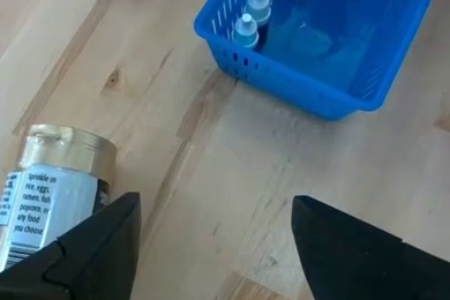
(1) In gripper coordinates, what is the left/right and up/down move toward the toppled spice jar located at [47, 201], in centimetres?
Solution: It's 7.9 cm left and 3.7 cm down in the gripper's frame.
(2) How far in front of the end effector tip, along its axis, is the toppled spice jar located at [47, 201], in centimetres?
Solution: I'd say 7.2 cm.
